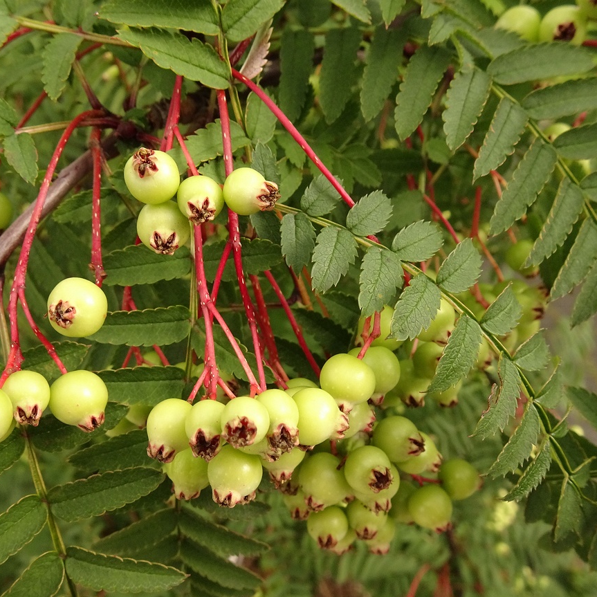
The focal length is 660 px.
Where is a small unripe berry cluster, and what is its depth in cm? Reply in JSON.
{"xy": [189, 198], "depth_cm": 9.2}
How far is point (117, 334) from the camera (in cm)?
10.3
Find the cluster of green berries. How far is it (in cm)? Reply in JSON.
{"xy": [326, 443], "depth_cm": 11.7}
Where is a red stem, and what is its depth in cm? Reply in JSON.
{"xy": [237, 239], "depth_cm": 9.8}
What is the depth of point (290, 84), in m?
0.12
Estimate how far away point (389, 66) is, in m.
0.12
